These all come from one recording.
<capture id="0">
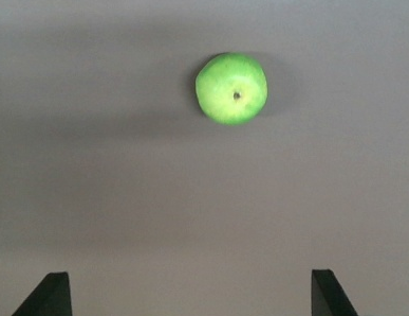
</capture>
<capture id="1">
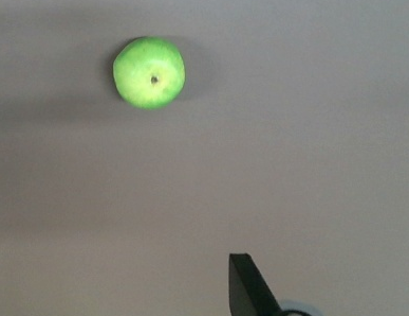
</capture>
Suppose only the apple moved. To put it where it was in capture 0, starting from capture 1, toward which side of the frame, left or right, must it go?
right
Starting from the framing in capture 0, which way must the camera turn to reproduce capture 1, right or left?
right
